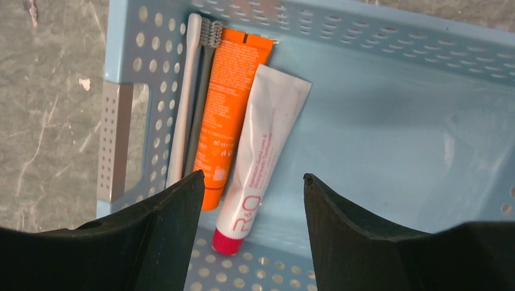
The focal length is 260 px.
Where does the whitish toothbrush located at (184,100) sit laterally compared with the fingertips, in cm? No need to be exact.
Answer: left by 6
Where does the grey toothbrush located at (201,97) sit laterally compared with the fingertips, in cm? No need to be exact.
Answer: left by 4
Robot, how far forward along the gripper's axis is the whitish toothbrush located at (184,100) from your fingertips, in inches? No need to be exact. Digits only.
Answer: 3
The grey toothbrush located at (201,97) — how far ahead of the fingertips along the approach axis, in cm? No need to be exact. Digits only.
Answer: 9
